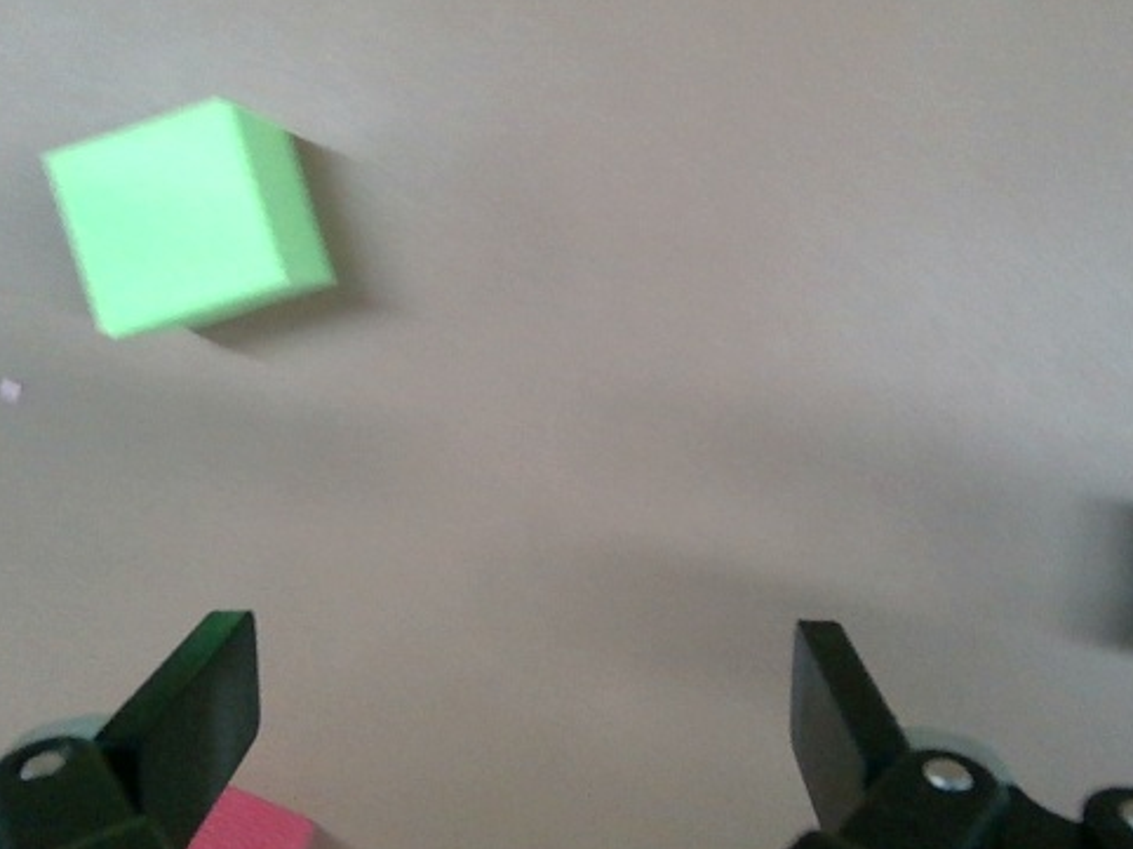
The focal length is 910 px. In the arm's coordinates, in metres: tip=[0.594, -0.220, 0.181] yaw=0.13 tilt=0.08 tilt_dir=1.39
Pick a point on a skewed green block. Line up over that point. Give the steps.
Skewed green block: at (186, 215)
Spot straight below the gripper: (546, 474)
Error right in the picture ≈ -0.110 m
Error up in the picture ≈ 0.096 m
Picture right, in the arm's axes = (cos(yaw), sin(yaw)) = (cos(0.13), sin(0.13)) = (0.992, 0.130)
Picture up, in the arm's axes = (-sin(yaw), cos(yaw)) = (-0.130, 0.992)
Move = error right × picture right + error up × picture up = -0.110 × (0.992, 0.130) + 0.096 × (-0.130, 0.992) = (-0.122, 0.081) m
Goal = tip + move = (0.594, -0.220) + (-0.122, 0.081) = (0.472, -0.139) m
Length of the move = √((-0.122)² + 0.081²) = 0.146 m
Lined up before moving (within 0.02 m)? 0.146 ≥ 0.02, so no
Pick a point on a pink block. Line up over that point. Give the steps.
Pink block: at (250, 838)
Spot straight below the gripper: (546, 474)
Error right in the picture ≈ -0.112 m
Error up in the picture ≈ -0.130 m
Picture right, in the arm's axes = (cos(yaw), sin(yaw)) = (cos(0.13), sin(0.13)) = (0.992, 0.130)
Picture up, in the arm's axes = (-sin(yaw), cos(yaw)) = (-0.130, 0.992)
Move = error right × picture right + error up × picture up = -0.112 × (0.992, 0.130) + (-0.130) × (-0.130, 0.992) = (-0.094, -0.144) m
Goal = tip + move = (0.594, -0.220) + (-0.094, -0.144) = (0.500, -0.364) m
Length of the move = √((-0.094)² + (-0.144)²) = 0.172 m
Lined up before moving (within 0.02 m)? 0.172 ≥ 0.02, so no
